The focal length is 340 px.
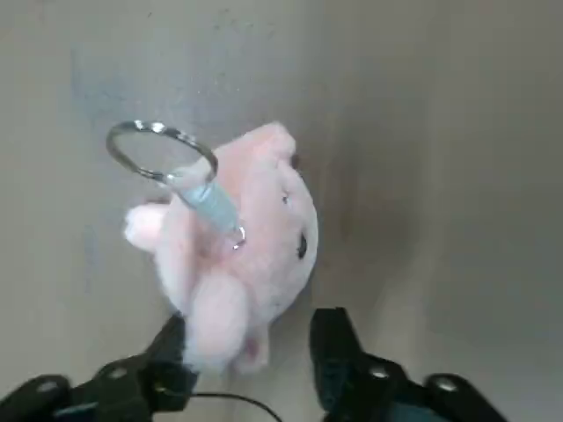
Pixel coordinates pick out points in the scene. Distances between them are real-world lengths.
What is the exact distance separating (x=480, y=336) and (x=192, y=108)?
0.699ft

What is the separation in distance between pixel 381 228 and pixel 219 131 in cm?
10.3

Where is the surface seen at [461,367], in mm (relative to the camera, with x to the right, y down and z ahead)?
(109, 94, 207)

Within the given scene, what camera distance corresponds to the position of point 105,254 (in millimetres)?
187

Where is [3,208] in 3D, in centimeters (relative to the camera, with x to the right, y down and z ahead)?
(-15.1, -0.3, 18.1)

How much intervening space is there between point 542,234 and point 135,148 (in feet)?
0.768

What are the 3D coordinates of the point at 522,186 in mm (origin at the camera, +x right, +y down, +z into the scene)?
(135, -16, 191)

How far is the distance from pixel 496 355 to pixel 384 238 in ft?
0.344

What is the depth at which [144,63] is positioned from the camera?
0.173m

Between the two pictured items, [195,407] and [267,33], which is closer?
[267,33]

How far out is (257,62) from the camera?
175 millimetres

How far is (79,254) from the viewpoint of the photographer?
18.7 cm

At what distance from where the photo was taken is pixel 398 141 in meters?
0.184

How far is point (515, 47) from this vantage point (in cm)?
17.9

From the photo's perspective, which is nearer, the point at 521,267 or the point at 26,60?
the point at 26,60

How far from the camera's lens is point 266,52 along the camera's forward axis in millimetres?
174

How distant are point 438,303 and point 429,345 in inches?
1.05

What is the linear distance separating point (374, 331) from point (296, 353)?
0.159 ft

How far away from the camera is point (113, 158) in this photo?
0.179 m

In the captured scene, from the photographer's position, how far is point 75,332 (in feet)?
0.635

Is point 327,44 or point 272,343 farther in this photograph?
point 272,343
